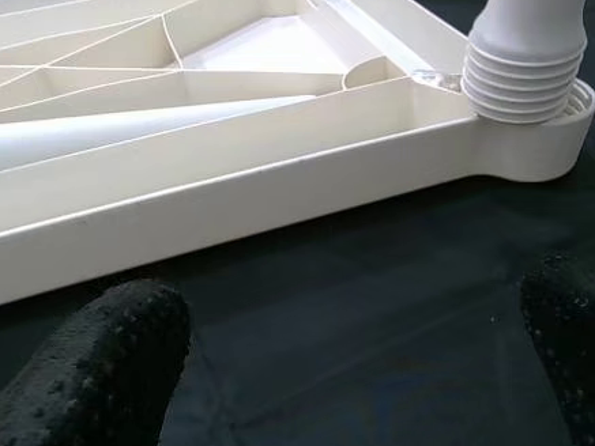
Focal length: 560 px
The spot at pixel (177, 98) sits 11.9 inches from the camera.
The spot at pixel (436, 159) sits 9.9 inches from the camera.
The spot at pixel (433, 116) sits 10.8 inches from the camera.
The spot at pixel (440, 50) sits 13.0 inches from the camera.
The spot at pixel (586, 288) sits 3.2 inches from the camera.
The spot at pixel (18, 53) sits 15.0 inches from the camera.
